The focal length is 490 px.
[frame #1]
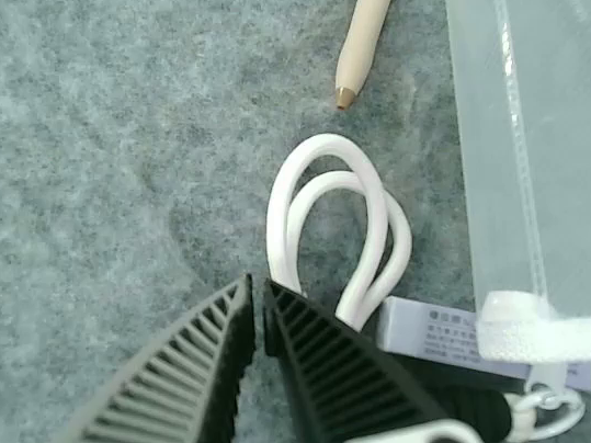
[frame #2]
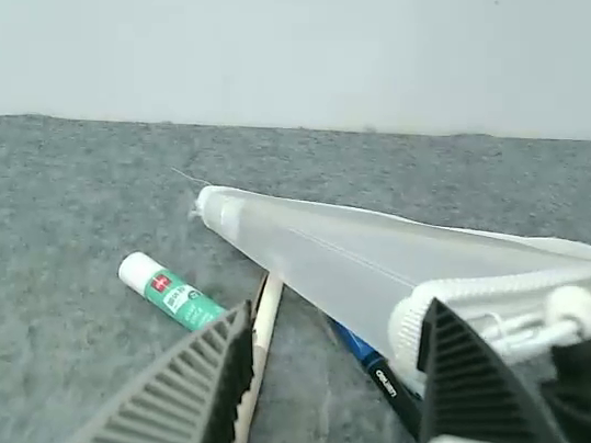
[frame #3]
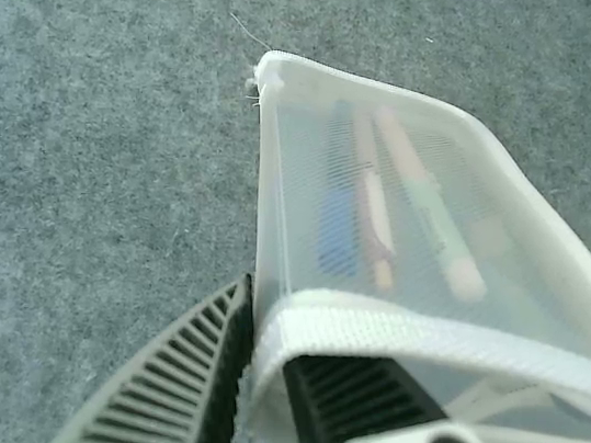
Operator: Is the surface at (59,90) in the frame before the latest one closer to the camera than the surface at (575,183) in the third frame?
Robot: No.
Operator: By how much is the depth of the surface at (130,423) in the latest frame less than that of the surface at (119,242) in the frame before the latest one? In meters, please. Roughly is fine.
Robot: 0.19 m.
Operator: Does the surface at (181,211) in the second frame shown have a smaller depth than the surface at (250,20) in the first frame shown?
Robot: No.
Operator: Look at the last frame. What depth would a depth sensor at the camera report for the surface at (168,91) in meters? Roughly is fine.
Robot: 0.25 m.
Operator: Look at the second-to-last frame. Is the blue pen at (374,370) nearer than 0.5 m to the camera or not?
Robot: Yes.
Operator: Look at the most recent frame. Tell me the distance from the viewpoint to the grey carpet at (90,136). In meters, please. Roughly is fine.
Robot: 0.24 m.
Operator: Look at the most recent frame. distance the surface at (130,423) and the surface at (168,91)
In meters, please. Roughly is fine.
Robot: 0.19 m.
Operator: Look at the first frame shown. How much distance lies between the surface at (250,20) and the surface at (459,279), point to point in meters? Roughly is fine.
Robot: 0.10 m.
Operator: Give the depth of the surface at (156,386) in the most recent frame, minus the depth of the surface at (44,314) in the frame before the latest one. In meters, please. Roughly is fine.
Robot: -0.14 m.
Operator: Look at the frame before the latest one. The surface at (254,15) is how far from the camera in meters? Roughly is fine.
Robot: 0.39 m.
